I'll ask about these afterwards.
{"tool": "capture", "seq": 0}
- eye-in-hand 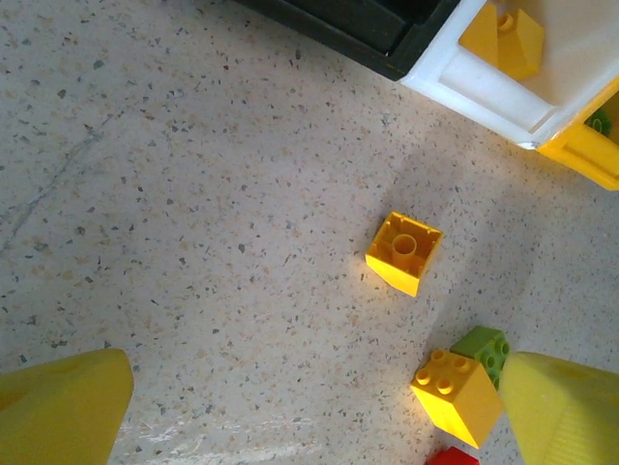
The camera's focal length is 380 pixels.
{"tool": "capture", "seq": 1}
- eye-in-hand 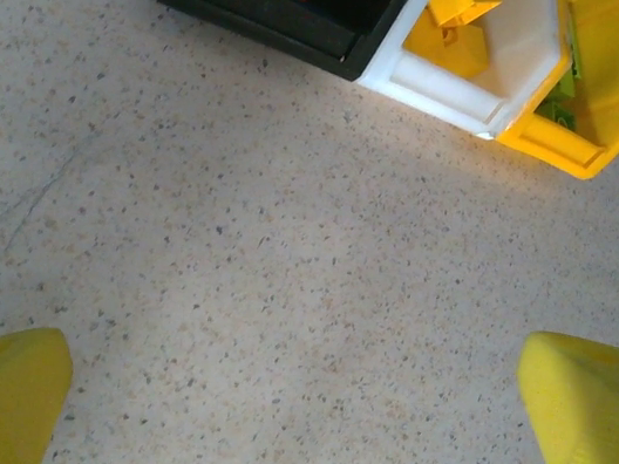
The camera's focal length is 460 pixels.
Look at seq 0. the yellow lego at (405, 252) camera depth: 20.8 centimetres
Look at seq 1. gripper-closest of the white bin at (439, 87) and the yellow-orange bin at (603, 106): The white bin
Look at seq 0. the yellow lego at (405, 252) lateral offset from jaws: Right by 4.9 centimetres
